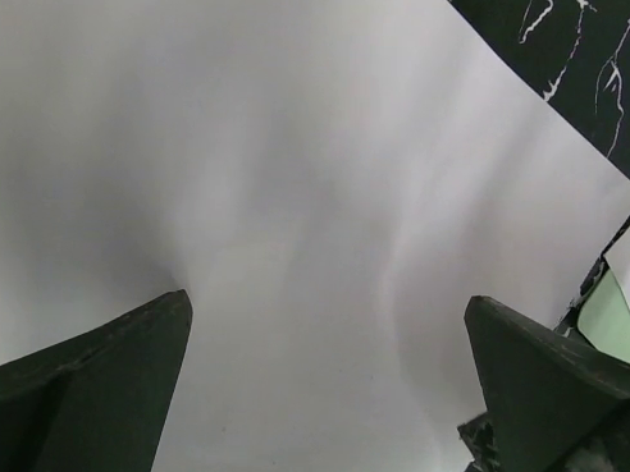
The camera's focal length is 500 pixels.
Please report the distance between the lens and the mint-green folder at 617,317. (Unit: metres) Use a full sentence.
In camera coordinates, the mint-green folder at 617,317 has a depth of 0.267 metres.
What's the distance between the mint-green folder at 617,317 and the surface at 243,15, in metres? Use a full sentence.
A string stretched from the mint-green folder at 617,317 to the surface at 243,15 would measure 0.252 metres.
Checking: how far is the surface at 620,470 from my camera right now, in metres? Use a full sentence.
The estimated depth of the surface at 620,470 from the camera is 0.072 metres.
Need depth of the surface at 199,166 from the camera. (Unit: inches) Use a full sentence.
From the lens, the surface at 199,166 is about 5.5 inches away.
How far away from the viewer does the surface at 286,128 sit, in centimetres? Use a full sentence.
Along the camera's viewing axis, the surface at 286,128 is 14.8 centimetres out.
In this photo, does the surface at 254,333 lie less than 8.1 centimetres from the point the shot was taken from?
No.
